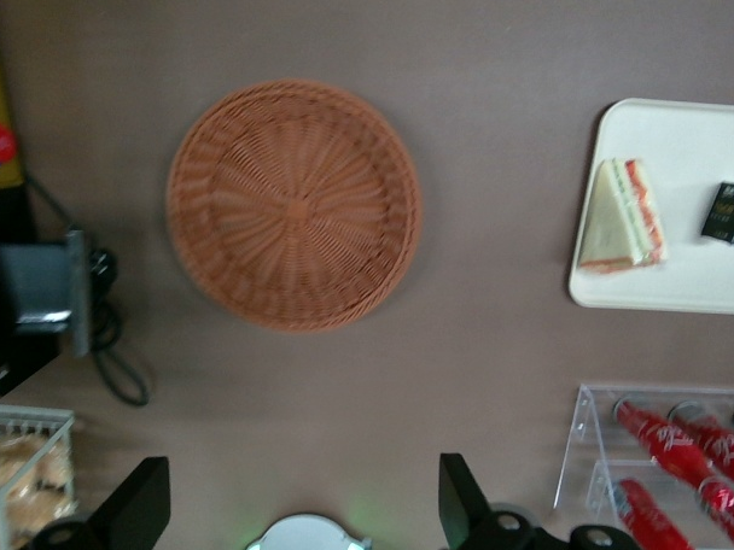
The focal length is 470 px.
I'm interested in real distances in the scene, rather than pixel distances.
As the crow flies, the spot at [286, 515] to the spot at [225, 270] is 41.5 cm.
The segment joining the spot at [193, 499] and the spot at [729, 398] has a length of 82.8 cm.
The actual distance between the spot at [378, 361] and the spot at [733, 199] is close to 50.0 cm.
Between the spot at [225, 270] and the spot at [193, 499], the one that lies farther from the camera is the spot at [193, 499].
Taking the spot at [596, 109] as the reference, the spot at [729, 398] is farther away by 11.7 cm.
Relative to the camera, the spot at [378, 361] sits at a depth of 66.2 cm.
